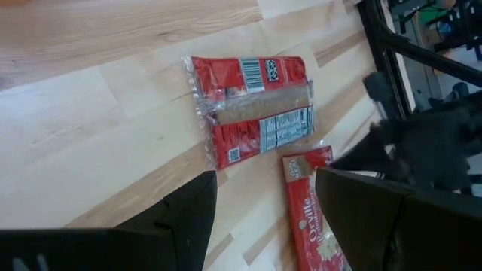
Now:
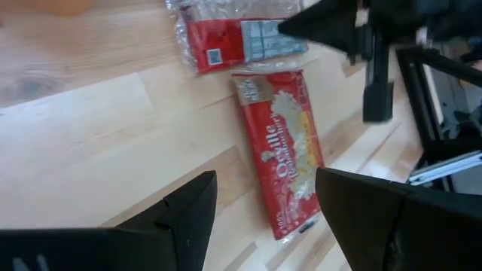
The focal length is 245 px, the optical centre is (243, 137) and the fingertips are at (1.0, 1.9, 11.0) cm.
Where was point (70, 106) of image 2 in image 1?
[22, 103]
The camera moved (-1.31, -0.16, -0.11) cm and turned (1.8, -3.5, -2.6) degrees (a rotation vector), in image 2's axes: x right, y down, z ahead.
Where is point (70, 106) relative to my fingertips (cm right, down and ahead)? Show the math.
In image 1: (22, 103)
Lens distortion: small
Corrected for the turn = (22, 103) rotated by (-1.8, 3.5, 2.6) degrees = (50, 103)
Parallax in x = 50 - 70 = -20 px
Pixels from centre = 50 - 243 = -193 px
Depth = (focal length * move right - pixels from centre * move ahead) / parallax = (245 * (-1.31) - (-193) * (-0.11)) / (-20) = (-320.95 - 21.23) / (-20) = -342.18 / (-20) = 17.1 cm
Right of the camera = (x - centre x) * depth / focal length = (70 - 243) * 17.1 / 245 = -12.1 cm
Down from the camera = (y - centre y) * depth / focal length = (106 - 137) * 17.1 / 245 = -2.2 cm
Offset = (right, down, depth) - fingertips = (-12.1, -2.2, 17.1) - (1.0, 1.9, 11.0) = (-13.1, -4.1, 6.1) cm
Between the fingers? no
